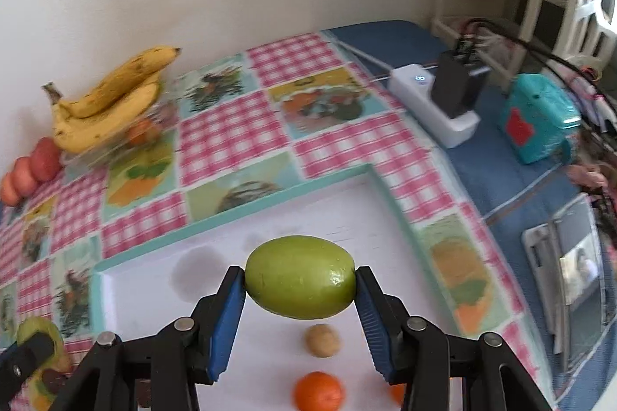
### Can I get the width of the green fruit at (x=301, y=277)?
Around 4.6 centimetres, I'd say.

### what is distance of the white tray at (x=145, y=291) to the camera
Its depth is about 21.5 centimetres.

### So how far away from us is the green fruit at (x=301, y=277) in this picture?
About 10.2 centimetres from the camera.

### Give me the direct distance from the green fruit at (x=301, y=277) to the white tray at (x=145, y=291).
roughly 19.1 centimetres

